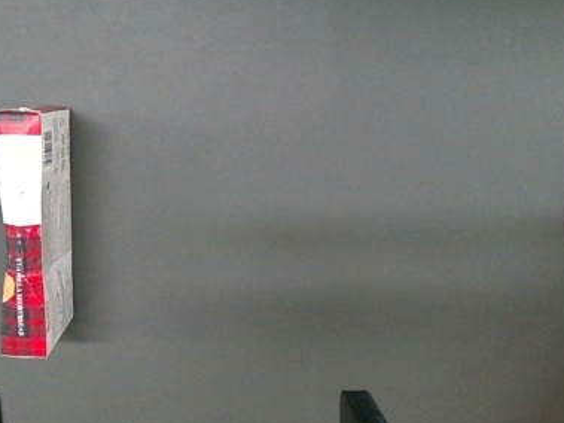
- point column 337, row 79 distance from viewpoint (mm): 524
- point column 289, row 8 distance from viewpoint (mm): 507
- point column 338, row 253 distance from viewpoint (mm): 557
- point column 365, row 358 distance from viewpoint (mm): 582
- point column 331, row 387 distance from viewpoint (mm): 601
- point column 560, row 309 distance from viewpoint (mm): 597
